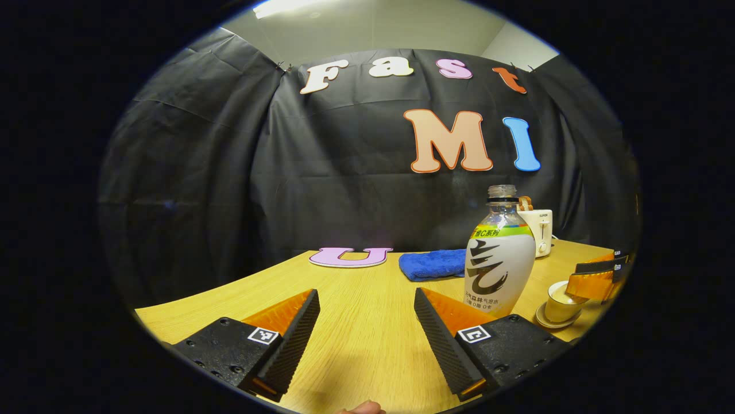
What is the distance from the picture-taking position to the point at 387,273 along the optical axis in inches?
18.60

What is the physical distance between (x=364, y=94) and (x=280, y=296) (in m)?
0.985

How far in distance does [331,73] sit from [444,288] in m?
1.298

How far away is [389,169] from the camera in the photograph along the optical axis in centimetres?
73.6

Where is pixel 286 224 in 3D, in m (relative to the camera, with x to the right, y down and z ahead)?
(-0.340, 0.071, 0.731)

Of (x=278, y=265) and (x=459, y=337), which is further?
(x=278, y=265)

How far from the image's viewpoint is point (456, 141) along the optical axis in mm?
676

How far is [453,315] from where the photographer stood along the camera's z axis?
0.307 ft

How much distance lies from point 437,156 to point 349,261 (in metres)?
0.578

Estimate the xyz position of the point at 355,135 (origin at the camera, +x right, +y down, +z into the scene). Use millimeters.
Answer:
(-51, -373, 757)

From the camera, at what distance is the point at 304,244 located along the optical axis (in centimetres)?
75.9

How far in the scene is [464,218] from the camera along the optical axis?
0.689 metres

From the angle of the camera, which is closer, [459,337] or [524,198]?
[459,337]

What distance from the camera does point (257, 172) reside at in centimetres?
69.8

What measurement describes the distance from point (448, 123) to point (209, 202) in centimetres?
107.8

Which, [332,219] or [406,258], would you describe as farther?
[332,219]

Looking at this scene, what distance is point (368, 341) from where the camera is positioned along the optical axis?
18.5 centimetres
